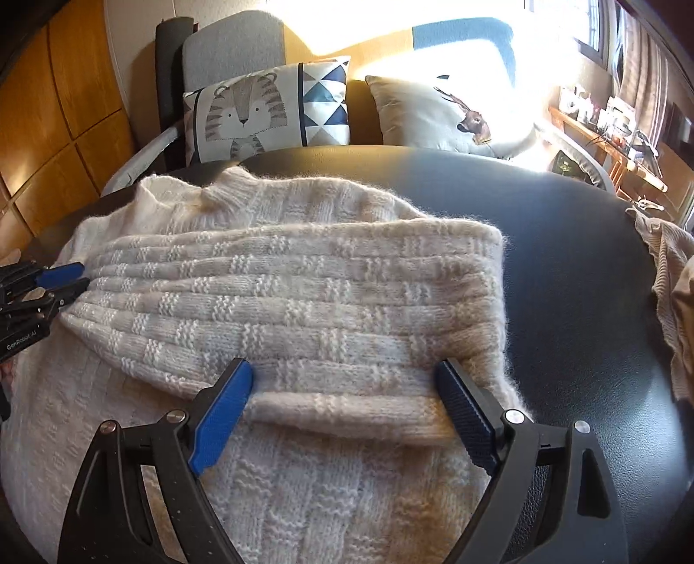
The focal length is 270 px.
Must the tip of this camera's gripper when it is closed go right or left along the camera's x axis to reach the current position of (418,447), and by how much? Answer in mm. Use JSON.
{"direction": "right", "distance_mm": 30}

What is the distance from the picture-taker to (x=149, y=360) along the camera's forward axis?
10.9 centimetres

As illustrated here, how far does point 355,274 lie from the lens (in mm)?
142

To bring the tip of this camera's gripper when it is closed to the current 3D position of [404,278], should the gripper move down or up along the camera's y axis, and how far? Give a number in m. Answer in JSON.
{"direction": "up", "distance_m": 0.042}

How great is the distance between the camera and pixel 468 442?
7.2 centimetres

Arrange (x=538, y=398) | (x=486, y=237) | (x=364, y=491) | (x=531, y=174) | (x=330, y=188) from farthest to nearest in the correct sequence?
(x=531, y=174)
(x=330, y=188)
(x=486, y=237)
(x=538, y=398)
(x=364, y=491)

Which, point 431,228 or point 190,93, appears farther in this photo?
point 190,93

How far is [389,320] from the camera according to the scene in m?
0.125

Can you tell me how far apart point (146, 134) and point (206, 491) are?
1.472m

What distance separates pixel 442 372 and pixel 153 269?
0.187 m

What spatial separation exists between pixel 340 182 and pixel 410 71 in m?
0.706

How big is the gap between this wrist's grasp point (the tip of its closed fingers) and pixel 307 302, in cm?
3.6

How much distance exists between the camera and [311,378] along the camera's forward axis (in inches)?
4.28

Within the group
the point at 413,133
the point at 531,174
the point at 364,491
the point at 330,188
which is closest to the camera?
the point at 364,491

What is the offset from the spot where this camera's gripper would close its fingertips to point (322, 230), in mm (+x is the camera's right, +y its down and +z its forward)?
(-13, -73, 32)

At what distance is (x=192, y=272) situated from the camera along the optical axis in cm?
14.6

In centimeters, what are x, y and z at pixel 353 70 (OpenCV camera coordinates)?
(3.3, -63.4, 57.6)

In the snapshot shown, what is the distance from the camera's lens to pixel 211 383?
10.6 cm

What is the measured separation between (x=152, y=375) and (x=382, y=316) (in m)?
0.122

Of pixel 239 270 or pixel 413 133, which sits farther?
pixel 413 133

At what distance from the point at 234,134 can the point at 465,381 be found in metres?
0.774

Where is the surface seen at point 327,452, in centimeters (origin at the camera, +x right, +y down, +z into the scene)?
(-0.6, 6.7, 9.5)

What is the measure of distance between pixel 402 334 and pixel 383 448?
0.052 m

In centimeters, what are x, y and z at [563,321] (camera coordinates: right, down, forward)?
(15.7, 2.3, 13.9)

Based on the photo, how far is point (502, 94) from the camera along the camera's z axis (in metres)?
0.536

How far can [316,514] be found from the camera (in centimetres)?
7.8
